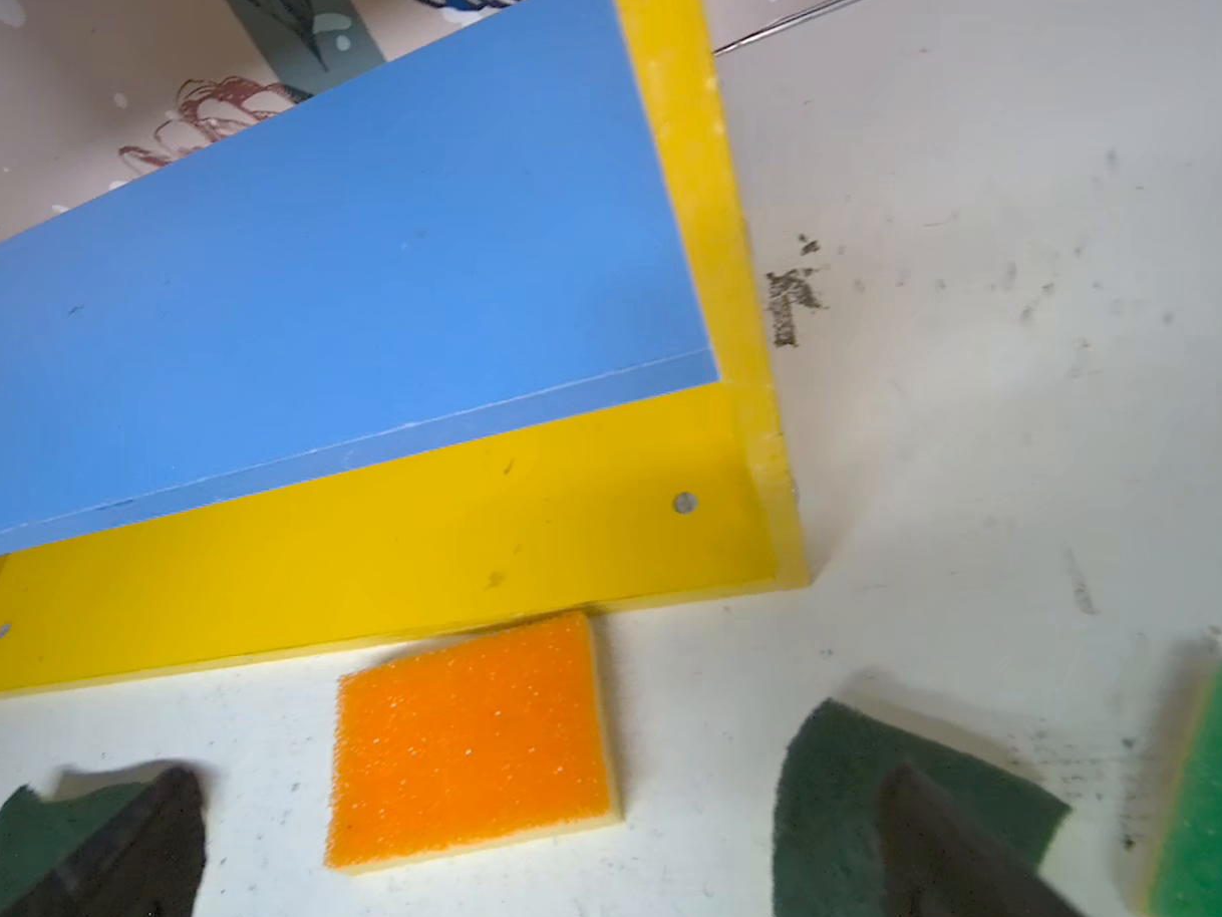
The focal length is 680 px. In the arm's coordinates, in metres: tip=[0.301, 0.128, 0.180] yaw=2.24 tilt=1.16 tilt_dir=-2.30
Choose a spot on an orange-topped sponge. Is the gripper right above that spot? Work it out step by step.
Orange-topped sponge: at (472, 755)
Where the gripper would land: (734, 909)
Error right in the image ≈ -0.088 m
Error up in the image ≈ 0.045 m
Image right, in the arm's axes = (cos(yaw), sin(yaw)) = (cos(2.24), sin(2.24)) = (-0.620, 0.784)
Image up, in the arm's axes = (-sin(yaw), cos(yaw)) = (-0.784, -0.620)
Move = error right × image right + error up × image up = -0.088 × (-0.620, 0.784) + 0.045 × (-0.784, -0.620) = (0.019, -0.097) m
Target = tip + move = (0.301, 0.128) + (0.019, -0.097) = (0.320, 0.031) m
Distance to move = √(0.019² + (-0.097)²) = 0.099 m
Lined up (within 0.02 m)? 0.099 ≥ 0.02, so no
